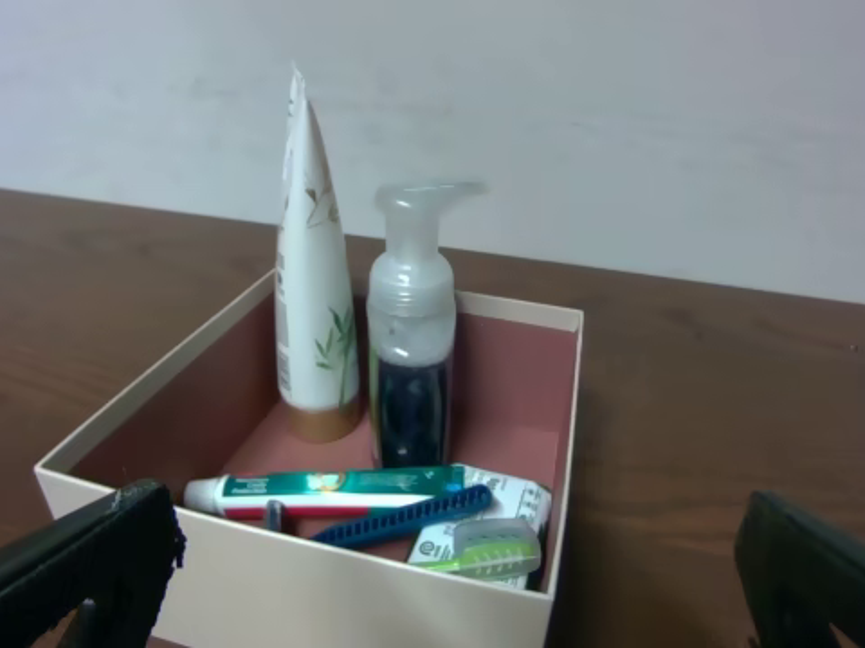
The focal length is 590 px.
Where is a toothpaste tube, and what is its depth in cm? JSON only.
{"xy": [359, 492], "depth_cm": 27.6}
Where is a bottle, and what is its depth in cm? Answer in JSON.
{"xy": [411, 315], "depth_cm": 27.0}
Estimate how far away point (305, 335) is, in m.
0.302
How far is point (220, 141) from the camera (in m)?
0.616
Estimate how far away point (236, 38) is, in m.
0.558
